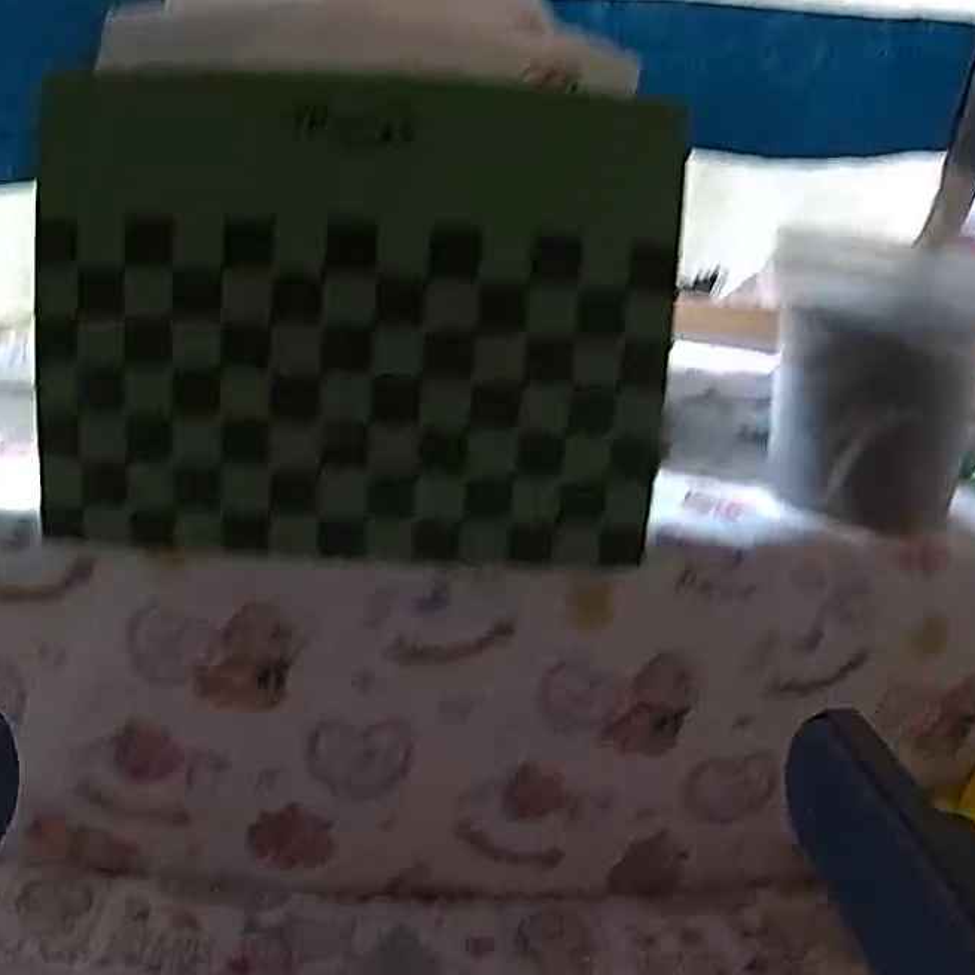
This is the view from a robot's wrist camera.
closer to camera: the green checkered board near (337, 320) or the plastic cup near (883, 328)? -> The green checkered board.
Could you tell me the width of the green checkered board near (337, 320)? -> About 17.0 cm.
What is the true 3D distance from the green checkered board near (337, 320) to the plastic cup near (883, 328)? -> About 18.8 cm.
